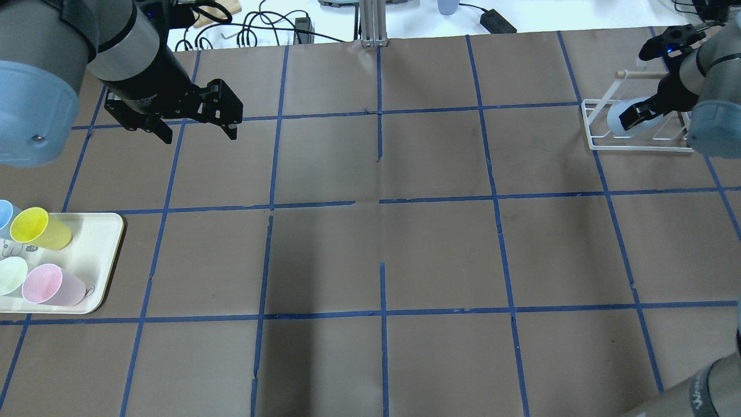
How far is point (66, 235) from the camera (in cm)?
87.1
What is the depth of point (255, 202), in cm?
90.2
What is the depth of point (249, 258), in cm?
85.1
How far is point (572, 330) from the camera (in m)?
0.753
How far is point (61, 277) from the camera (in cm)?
77.3
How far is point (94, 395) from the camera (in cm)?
74.9
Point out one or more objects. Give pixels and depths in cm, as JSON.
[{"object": "cream plastic tray", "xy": [91, 251], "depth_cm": 86.9}, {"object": "pink plastic cup", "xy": [48, 284], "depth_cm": 79.9}, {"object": "blue cup on desk", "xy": [447, 7], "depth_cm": 119.1}, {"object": "aluminium frame post", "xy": [373, 15], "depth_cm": 97.7}, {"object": "white wire cup rack", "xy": [622, 76], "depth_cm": 77.8}, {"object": "black power adapter", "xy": [491, 20], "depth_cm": 116.4}]
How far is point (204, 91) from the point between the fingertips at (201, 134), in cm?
11.2
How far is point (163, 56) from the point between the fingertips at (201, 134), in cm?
16.8
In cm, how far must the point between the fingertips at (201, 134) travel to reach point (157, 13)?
16.9
